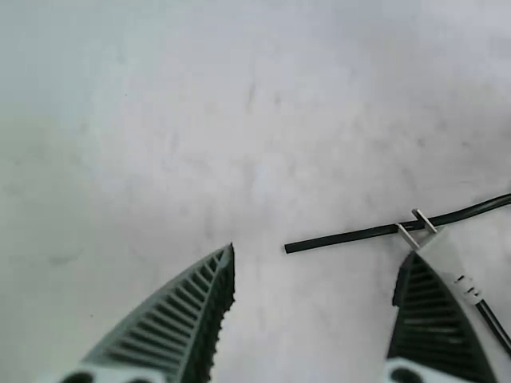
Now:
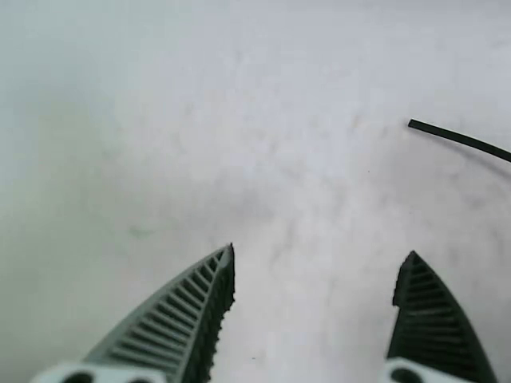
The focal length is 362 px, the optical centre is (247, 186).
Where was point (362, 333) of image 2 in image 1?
[299, 295]
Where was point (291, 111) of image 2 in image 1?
[185, 100]
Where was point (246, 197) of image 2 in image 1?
[160, 195]
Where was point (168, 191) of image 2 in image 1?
[83, 209]
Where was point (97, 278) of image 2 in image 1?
[34, 310]
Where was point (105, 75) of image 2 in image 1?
out of view
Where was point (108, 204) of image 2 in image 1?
[28, 237]
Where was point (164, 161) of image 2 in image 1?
[72, 181]
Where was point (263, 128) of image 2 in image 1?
[162, 123]
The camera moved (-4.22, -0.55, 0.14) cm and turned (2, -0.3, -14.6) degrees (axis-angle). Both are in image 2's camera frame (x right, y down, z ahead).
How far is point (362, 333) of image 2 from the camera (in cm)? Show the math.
Match in image 1: (299, 295)
Lens distortion: small
Without the rotation = (299, 295) rotated by (-2, 0.3, 14.6) degrees = (270, 319)
Parallax in x = 270 − 362 = -92 px
Pixels from centre = 270 − 247 = 23 px
Depth = (focal length × move right − pixels from centre × move ahead) ÷ parallax = (362 × (-4.22) − 23 × 0.14) ÷ (-92) = (-1527.64 − 3.22) ÷ (-92) = -1530.86 ÷ (-92) = 16.6 cm
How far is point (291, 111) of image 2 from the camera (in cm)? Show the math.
Match in image 1: (185, 100)
Lens distortion: small
Without the rotation = (185, 100) rotated by (-2, 0.3, 14.6) degrees = (209, 101)
Parallax in x = 209 − 291 = -82 px
Pixels from centre = 209 − 247 = -38 px
Depth = (focal length × move right − pixels from centre × move ahead) ÷ parallax = (362 × (-4.22) − (-38) × 0.14) ÷ (-82) = (-1527.64 − (-5.32)) ÷ (-82) = -1522.32 ÷ (-82) = 18.6 cm
